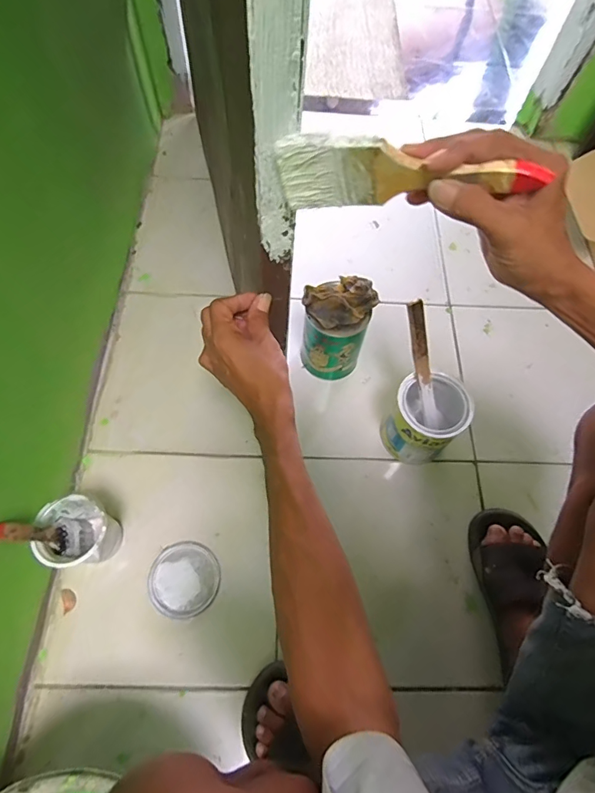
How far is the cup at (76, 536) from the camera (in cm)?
58.3
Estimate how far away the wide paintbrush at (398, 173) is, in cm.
31.1
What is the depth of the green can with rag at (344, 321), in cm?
71.1
